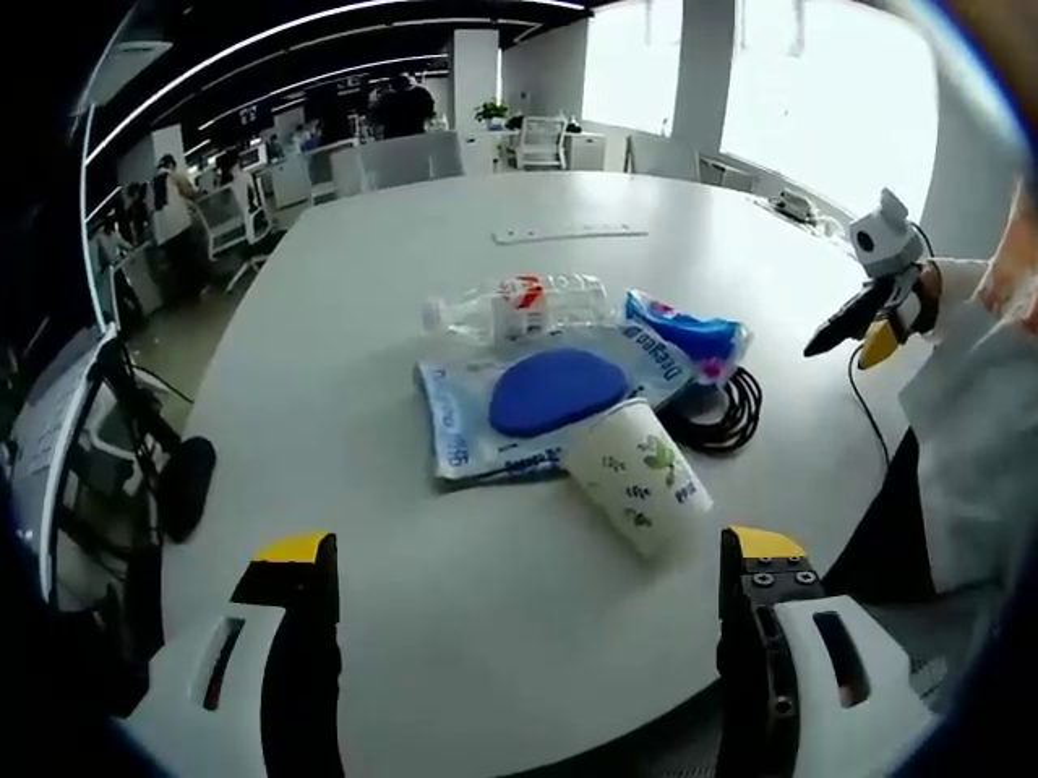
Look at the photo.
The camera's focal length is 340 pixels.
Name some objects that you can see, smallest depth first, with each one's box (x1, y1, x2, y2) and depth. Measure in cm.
1. white paper cup: [563, 399, 712, 559], 17.6 cm
2. coiled black cable: [658, 368, 762, 454], 25.3 cm
3. blue oval object: [488, 348, 629, 438], 26.6 cm
4. blue plastic packet: [624, 290, 751, 386], 26.8 cm
5. blue wet wipes pack: [417, 323, 696, 483], 27.3 cm
6. clear plastic bottle: [423, 274, 613, 344], 29.9 cm
7. white power strip: [493, 224, 649, 245], 56.5 cm
8. white office chair: [360, 131, 464, 191], 88.6 cm
9. white office chair: [624, 135, 699, 182], 125.4 cm
10. green potted plant: [475, 100, 509, 130], 274.2 cm
11. white office chair: [506, 117, 568, 170], 275.3 cm

